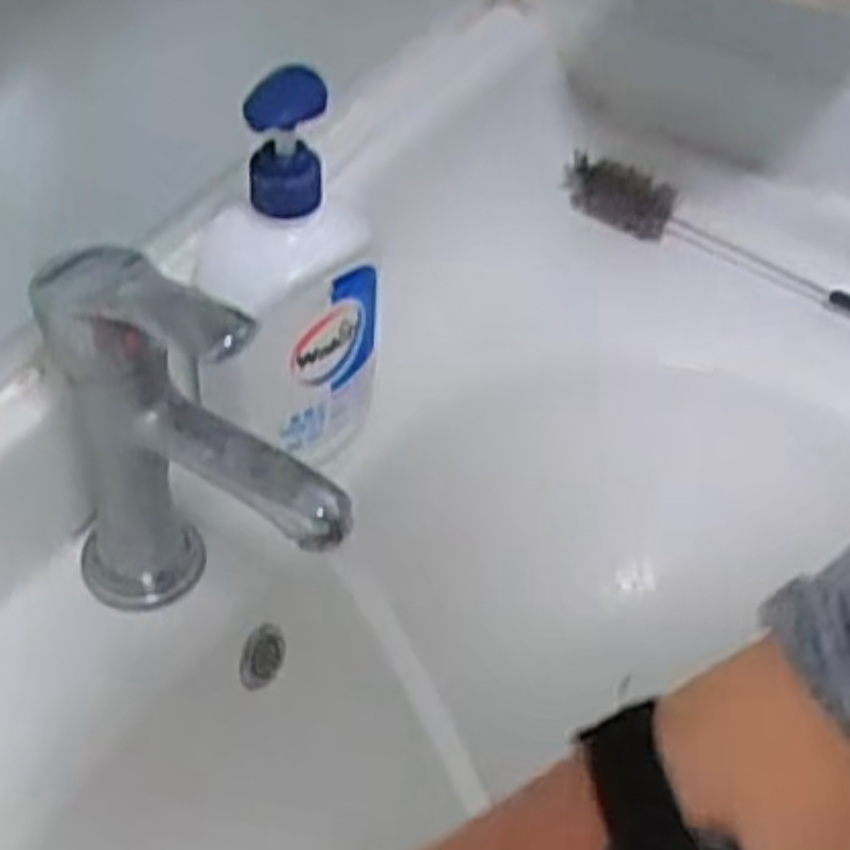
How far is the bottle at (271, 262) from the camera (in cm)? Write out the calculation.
Opposite edges: (289, 64), (289, 453)
Physical size ≈ 17.6 cm
Apparent size = 453 − 64 = 389 px
Focal length ≈ 1250 px
Depth = focal length × physical size / apparent size = 1250 × 17.6 / 389 = 56.6 cm
